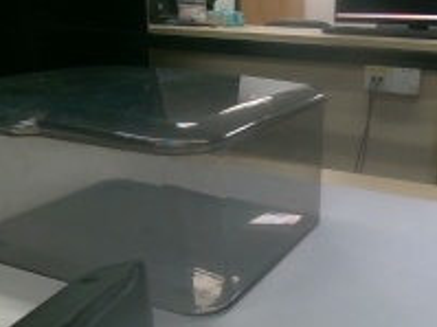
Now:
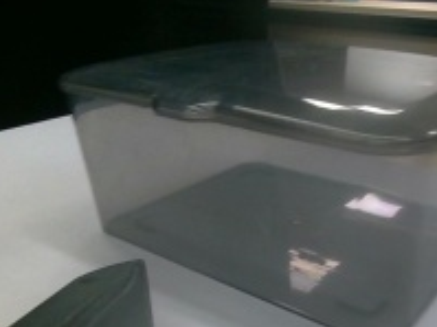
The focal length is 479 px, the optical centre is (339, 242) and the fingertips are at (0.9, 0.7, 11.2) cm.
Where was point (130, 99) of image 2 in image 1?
out of view
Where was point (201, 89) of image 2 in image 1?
[28, 107]
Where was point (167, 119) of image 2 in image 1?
out of view
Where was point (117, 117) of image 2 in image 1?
out of view
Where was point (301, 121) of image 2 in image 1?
[110, 131]
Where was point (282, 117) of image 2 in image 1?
[94, 129]
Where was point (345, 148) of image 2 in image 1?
[150, 150]
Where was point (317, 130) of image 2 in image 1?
[123, 138]
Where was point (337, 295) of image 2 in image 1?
[167, 280]
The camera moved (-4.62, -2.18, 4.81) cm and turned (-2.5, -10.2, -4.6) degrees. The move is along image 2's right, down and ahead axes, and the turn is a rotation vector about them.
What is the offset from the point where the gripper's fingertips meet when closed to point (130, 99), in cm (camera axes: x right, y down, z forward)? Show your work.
Same point in image 1: out of view, so can't triangulate
Depth by eye ≈ 24.4 cm
Right of the camera = (x - centre x) × depth / focal length = (130 - 339) × 24.4 / 479 = -10.6 cm
Down from the camera = (y - centre y) × depth / focal length = (99 - 242) × 24.4 / 479 = -7.3 cm
Offset = (right, down, depth) - fingertips = (-10.6, -7.3, 24.4) - (0.9, 0.7, 11.2) = (-11.5, -8.0, 13.2) cm
Is that point where the fingertips would close? no
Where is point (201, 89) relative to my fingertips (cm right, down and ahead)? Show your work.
Same point in image 1: (28, 107)
Lens distortion: small
Corrected for the turn = (28, 107) rotated by (2.5, 10.2, 4.6) degrees = (146, 78)
Parallax in x = 146 - 201 = -55 px
Pixels from centre = 146 - 339 = -193 px
Depth = (focal length × move right - pixels from centre × move ahead) / parallax = (479 × (-4.62) - (-193) × 4.81) / (-55) = (-2212.98 - (-928.33)) / (-55) = -1284.65 / (-55) = 23.4 cm
Right of the camera = (x - centre x) × depth / focal length = (201 - 339) × 23.4 / 479 = -6.7 cm
Down from the camera = (y - centre y) × depth / focal length = (89 - 242) × 23.4 / 479 = -7.5 cm
Offset = (right, down, depth) - fingertips = (-6.7, -7.5, 23.4) - (0.9, 0.7, 11.2) = (-7.6, -8.2, 12.2) cm
Is that point where the fingertips would close? no
